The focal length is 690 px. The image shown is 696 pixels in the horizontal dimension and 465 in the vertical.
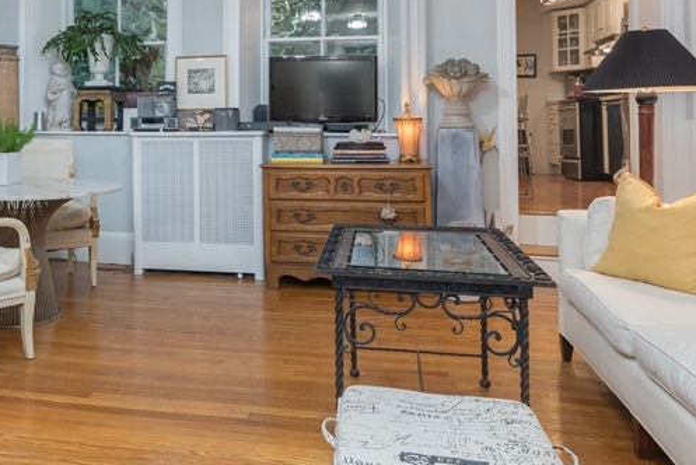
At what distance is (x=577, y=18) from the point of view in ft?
34.9

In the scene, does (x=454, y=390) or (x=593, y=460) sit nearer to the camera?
(x=593, y=460)

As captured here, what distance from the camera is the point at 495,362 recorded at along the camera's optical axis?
3.17m

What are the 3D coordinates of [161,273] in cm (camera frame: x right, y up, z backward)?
(-134, -30, -478)

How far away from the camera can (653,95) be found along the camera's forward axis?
387cm

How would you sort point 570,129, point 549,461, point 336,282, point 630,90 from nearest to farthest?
point 549,461 < point 336,282 < point 630,90 < point 570,129

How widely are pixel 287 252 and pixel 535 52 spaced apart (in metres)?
8.14

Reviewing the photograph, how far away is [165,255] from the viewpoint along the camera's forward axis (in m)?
4.74

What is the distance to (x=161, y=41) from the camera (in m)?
5.08

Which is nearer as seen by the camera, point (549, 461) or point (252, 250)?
point (549, 461)

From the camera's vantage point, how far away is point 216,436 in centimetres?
227

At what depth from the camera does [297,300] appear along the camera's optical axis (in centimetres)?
423

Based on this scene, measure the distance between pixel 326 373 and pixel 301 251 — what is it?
5.59 ft

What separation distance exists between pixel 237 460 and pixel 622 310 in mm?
1339

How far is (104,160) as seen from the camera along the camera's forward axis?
495 cm

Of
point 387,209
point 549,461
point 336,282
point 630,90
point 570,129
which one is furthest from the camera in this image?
point 570,129

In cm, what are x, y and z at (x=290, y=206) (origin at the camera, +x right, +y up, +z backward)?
(-40, 18, -456)

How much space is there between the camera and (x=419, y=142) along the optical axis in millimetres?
4759

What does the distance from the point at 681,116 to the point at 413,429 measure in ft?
12.9

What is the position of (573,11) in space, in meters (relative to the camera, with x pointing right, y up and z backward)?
(3.18, 3.24, -10.70)

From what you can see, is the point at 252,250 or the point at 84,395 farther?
the point at 252,250

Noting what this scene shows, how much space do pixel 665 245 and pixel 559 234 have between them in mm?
498

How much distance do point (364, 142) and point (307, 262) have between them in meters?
0.89
